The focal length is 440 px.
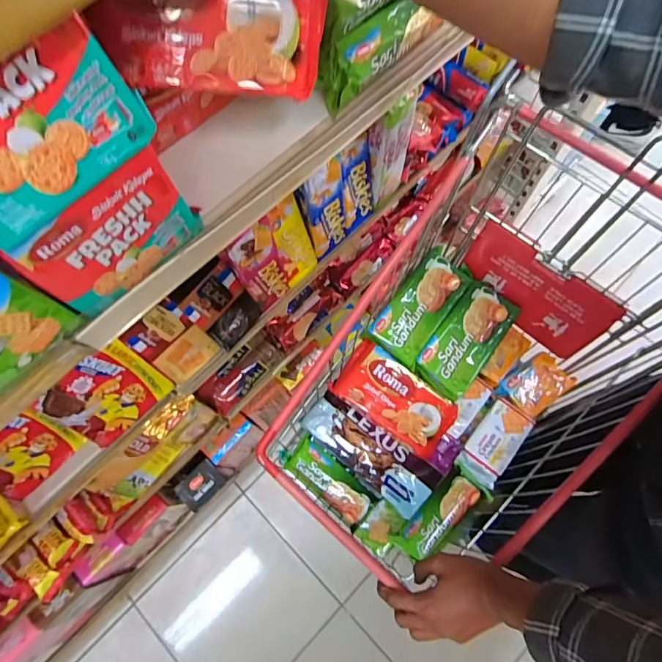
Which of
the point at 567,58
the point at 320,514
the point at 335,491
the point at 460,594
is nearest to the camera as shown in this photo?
the point at 567,58

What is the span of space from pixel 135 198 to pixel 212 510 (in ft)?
3.714

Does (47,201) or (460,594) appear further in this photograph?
(460,594)

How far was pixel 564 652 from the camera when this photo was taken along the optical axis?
1.086 ft

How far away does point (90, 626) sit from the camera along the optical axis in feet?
3.828

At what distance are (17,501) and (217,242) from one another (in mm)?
481

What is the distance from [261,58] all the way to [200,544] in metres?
1.284

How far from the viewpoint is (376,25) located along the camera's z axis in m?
0.438

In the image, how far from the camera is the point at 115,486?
80.5cm

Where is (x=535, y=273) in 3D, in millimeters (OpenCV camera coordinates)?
(338, -95, 728)

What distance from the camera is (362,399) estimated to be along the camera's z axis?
729 mm

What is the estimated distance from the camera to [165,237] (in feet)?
1.363

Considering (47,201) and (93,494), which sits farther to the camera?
(93,494)

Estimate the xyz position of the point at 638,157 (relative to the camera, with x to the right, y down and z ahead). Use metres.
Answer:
(0.363, -0.204, 0.520)

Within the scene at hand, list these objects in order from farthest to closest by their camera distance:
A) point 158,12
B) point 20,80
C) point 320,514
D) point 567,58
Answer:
point 320,514, point 158,12, point 567,58, point 20,80

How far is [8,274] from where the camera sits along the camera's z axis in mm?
329

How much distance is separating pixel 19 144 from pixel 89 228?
0.253 ft

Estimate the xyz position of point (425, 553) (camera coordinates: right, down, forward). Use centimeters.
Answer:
(14.7, 34.7, 68.9)

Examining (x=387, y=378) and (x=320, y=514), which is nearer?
(x=320, y=514)

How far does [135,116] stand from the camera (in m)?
0.310

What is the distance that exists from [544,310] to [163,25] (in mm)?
682

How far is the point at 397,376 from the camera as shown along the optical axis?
0.745 meters

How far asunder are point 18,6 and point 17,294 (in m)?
0.204
